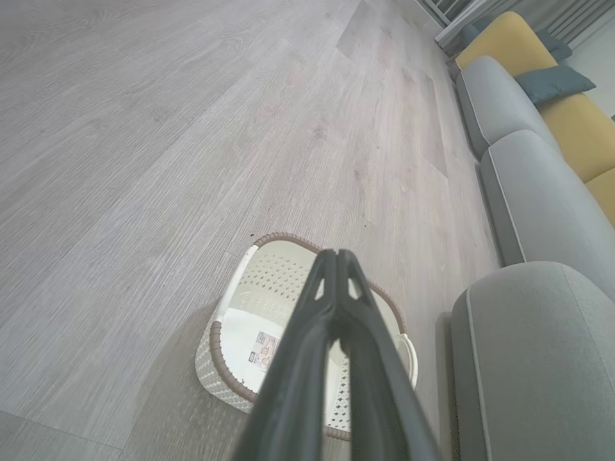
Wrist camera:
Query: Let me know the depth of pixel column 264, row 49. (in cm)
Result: Measured from the camera, pixel column 264, row 49 is 104.8 cm away.
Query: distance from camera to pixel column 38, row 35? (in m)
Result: Looking through the camera, pixel column 38, row 35 is about 0.608 m away.
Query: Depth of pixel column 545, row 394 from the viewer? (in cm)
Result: Looking through the camera, pixel column 545, row 394 is about 49.6 cm away.
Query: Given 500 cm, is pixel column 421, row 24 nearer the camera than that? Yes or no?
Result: yes
